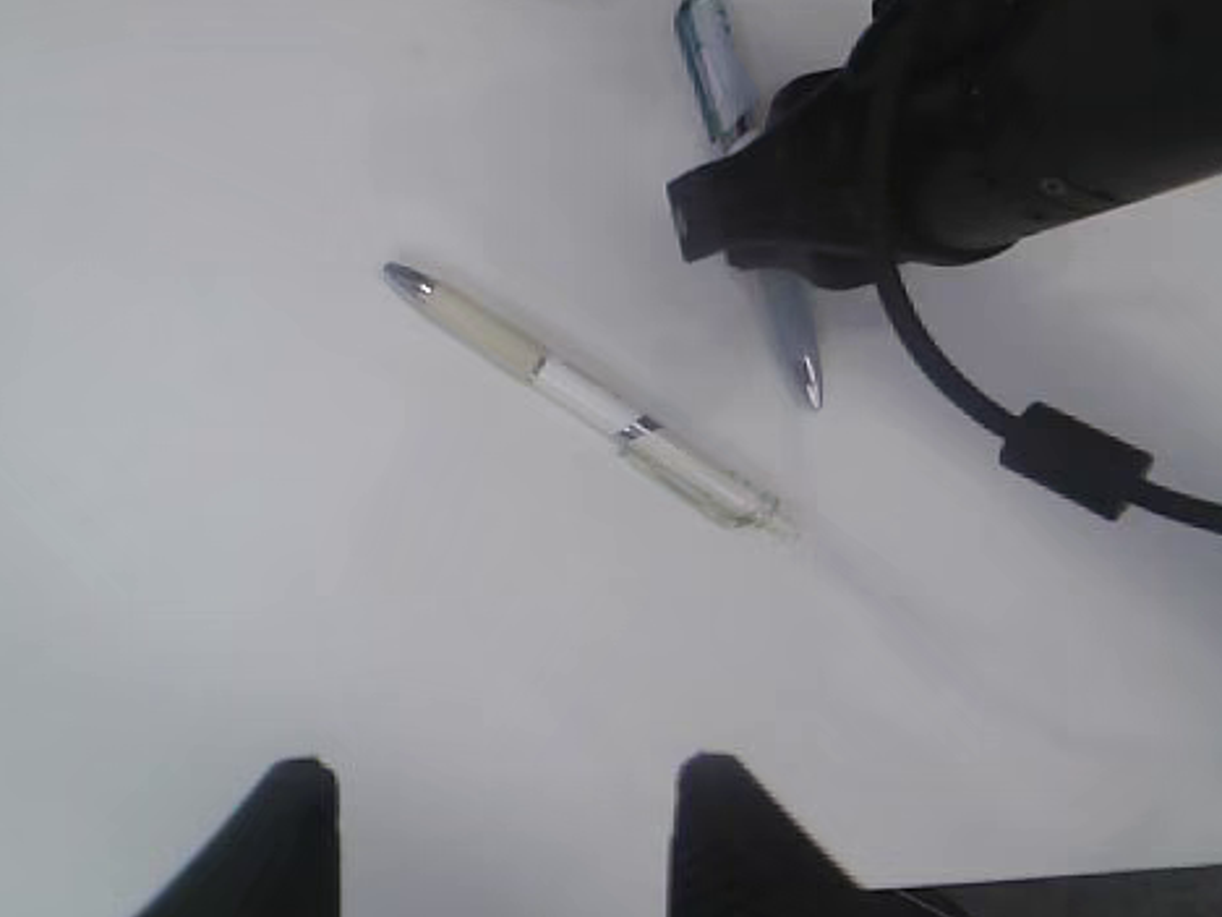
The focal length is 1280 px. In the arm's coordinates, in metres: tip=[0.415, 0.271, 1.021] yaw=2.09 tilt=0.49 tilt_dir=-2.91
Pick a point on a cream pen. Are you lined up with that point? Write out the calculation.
Cream pen: pixel (573, 398)
Spot straight below the gripper: (362, 710)
Offset right in the image: about 0.061 m
Offset up in the image: about 0.092 m
Image right, in the arm's axes = (cos(yaw), sin(yaw)) = (cos(2.09), sin(2.09)) = (-0.496, 0.868)
Image up, in the arm's axes = (-sin(yaw), cos(yaw)) = (-0.868, -0.496)
Move = offset right * image right + offset up * image up = 0.061 * (-0.496, 0.868) + 0.092 * (-0.868, -0.496) = (-0.110, 0.007) m
Target = tip + move = (0.415, 0.271) + (-0.110, 0.007) = (0.305, 0.278) m
Distance to move = sqrt((-0.110)^2 + 0.007^2) = 0.110 m
Lined up (within 0.02 m)? 0.110 >= 0.02, so no
